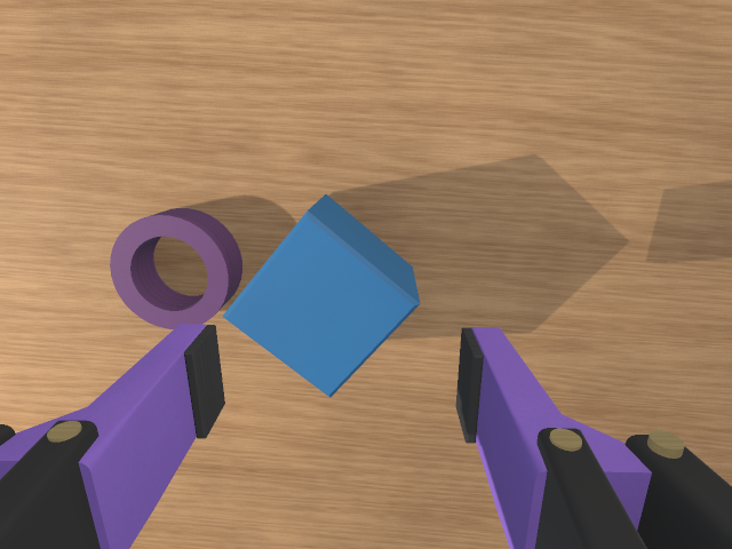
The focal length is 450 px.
What's the depth to point column 709, row 395 in centimeters? No need to be exact. Reply in plain English.
Roughly 21 centimeters.
camera to the cube near column 326, row 296 distance pls
Give it in centimeters. No need to be exact. Reply in plain English.
The camera is 15 centimeters from the cube near column 326, row 296.
How far is point column 368, row 138 from me, looking through this camera in centimeters? No need to be exact. Reply in plain English.
The camera is 18 centimeters from point column 368, row 138.
what is distance of point column 424, row 222 to the camera
Give it in centimeters. No need to be exact. Reply in plain English.
Looks like 19 centimeters.
Quick one: depth of point column 459, row 157 in centimeters? No need to be exact. Reply in plain English.
That's 18 centimeters.
How far away does point column 310, row 178 sit from the point where this was shot in centimeters? No need to be exact. Reply in plain English.
19 centimeters or so.
Point column 594, row 49 or point column 533, row 311, which one's closer? Reply in plain English.
Closer: point column 594, row 49
